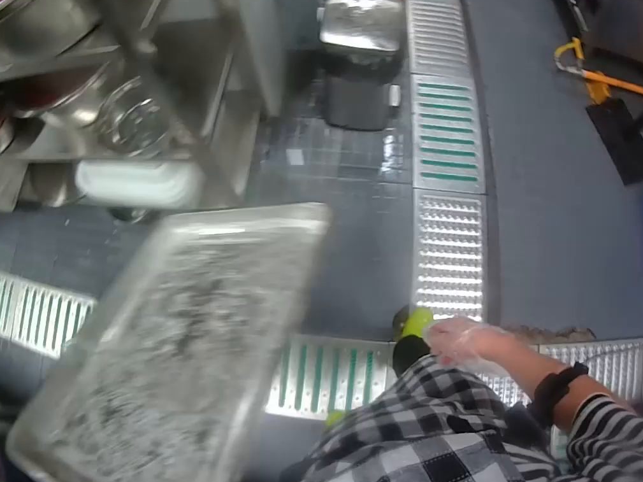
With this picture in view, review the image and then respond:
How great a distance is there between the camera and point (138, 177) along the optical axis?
1.01 metres

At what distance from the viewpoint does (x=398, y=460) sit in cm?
24.2

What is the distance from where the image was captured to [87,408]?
475 mm

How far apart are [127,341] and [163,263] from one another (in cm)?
18.5

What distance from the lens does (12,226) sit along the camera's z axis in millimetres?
1400

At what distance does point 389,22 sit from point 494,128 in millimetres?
707

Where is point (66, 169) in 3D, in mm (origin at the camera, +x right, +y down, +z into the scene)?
(-1090, -283, 1399)

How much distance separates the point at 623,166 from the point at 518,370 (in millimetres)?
1454

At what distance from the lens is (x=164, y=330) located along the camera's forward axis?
1.906 ft

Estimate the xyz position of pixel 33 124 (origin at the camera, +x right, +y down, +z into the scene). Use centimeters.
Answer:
(-96.3, -36.5, 100.1)

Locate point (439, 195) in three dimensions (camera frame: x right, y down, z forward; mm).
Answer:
(445, -169, 1423)

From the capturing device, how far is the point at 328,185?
146.0 cm

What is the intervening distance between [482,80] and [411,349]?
1205 millimetres

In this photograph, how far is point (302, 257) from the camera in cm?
60.4

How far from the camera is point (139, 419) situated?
454mm

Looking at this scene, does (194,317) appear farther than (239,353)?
Yes

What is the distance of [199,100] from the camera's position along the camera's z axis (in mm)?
1317

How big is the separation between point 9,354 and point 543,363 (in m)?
1.86

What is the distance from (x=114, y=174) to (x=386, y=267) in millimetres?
950
